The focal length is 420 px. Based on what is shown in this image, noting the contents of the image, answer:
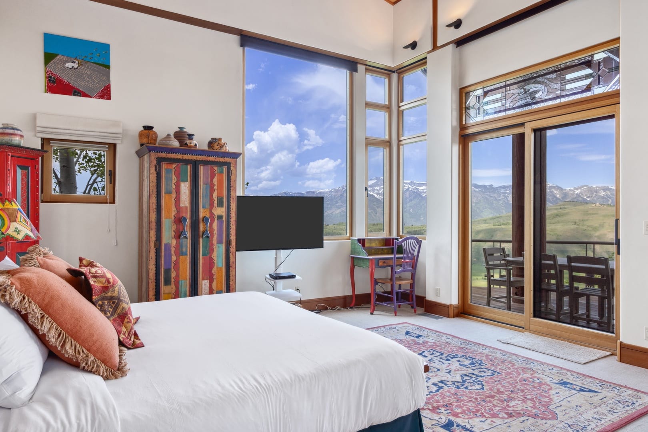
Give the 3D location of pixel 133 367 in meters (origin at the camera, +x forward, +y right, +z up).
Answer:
(1.58, -0.72, -0.57)

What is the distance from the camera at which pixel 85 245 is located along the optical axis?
12.6ft

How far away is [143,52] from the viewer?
4.10 meters

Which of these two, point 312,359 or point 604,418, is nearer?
point 312,359

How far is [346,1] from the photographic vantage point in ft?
17.1

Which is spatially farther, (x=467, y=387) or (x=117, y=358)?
(x=467, y=387)

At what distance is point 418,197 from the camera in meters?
5.58

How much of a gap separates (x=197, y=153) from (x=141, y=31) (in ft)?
4.52

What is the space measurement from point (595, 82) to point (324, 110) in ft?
9.54

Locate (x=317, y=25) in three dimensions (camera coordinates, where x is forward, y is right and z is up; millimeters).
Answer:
(4961, -83, 2246)

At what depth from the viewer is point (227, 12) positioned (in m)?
4.37

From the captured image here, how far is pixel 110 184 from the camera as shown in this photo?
3.95 metres

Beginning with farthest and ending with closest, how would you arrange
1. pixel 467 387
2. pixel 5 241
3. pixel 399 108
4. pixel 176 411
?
pixel 399 108 > pixel 467 387 > pixel 5 241 > pixel 176 411

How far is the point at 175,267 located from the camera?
3787 millimetres

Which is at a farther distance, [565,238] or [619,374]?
[565,238]

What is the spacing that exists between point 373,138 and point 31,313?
4.83 metres

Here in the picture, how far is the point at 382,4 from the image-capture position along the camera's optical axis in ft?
18.2

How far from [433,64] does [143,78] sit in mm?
3286

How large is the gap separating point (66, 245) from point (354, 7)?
13.8 feet

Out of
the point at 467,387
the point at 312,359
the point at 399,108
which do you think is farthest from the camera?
the point at 399,108

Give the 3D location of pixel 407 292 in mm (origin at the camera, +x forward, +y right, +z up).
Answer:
(5523, 1091, -1007)

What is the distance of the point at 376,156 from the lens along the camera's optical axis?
18.9ft

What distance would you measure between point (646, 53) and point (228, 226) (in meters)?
3.72
